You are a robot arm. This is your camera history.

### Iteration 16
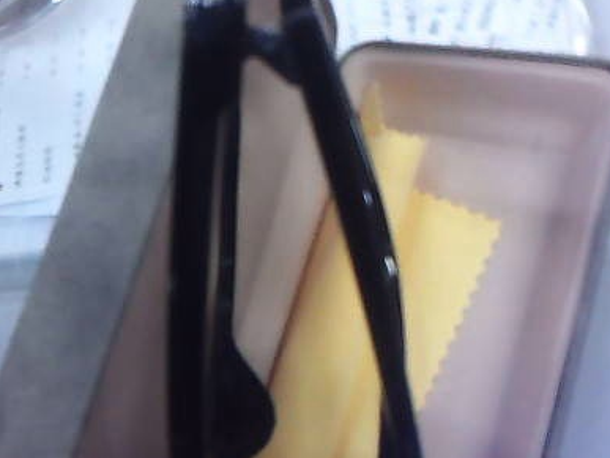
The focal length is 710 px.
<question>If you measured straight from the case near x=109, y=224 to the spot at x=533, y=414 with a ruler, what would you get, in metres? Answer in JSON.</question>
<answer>{"answer_m": 0.094}</answer>
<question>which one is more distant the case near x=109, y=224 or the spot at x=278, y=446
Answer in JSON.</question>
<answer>{"answer": "spot at x=278, y=446"}</answer>
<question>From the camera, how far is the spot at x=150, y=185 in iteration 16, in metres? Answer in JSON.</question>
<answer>{"answer_m": 0.111}</answer>
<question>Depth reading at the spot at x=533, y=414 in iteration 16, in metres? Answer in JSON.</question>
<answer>{"answer_m": 0.151}</answer>

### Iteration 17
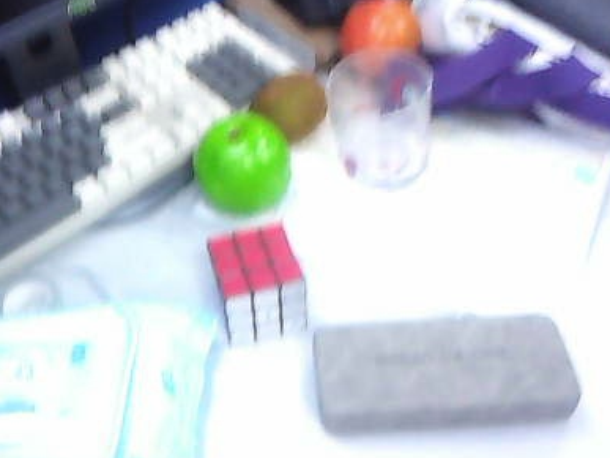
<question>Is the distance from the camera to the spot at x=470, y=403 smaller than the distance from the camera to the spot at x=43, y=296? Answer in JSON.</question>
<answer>{"answer": true}</answer>
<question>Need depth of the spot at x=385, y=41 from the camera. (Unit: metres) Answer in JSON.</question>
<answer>{"answer_m": 0.644}</answer>
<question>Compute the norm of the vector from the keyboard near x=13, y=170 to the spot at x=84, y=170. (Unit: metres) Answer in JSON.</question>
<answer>{"answer_m": 0.057}</answer>
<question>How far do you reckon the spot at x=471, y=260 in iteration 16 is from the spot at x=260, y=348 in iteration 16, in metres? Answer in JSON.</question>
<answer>{"answer_m": 0.051}</answer>
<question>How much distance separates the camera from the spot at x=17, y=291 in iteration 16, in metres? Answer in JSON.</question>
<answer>{"answer_m": 0.205}</answer>

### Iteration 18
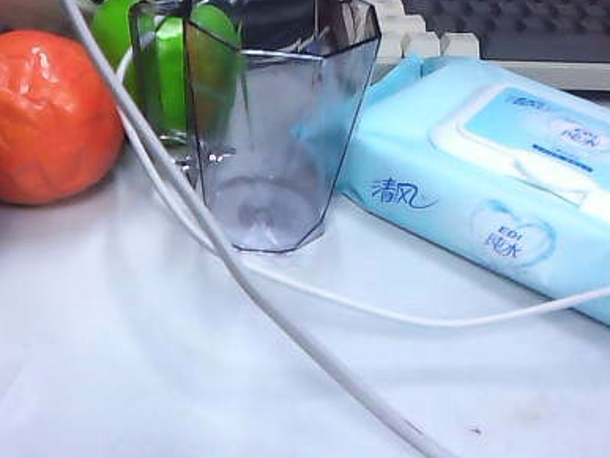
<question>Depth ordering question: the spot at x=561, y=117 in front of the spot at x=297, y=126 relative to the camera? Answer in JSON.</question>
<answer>{"answer": false}</answer>
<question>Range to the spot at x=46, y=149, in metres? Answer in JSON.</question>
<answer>{"answer_m": 0.298}</answer>
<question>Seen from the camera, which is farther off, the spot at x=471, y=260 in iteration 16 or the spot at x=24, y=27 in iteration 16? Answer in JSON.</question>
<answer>{"answer": "spot at x=24, y=27 in iteration 16"}</answer>
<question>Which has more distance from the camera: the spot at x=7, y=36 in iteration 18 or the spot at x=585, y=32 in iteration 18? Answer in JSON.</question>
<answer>{"answer": "spot at x=585, y=32 in iteration 18"}</answer>
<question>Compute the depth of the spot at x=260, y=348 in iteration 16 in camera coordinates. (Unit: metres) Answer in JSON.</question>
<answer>{"answer_m": 0.157}</answer>
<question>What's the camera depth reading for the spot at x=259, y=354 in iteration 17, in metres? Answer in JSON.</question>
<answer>{"answer_m": 0.505}</answer>
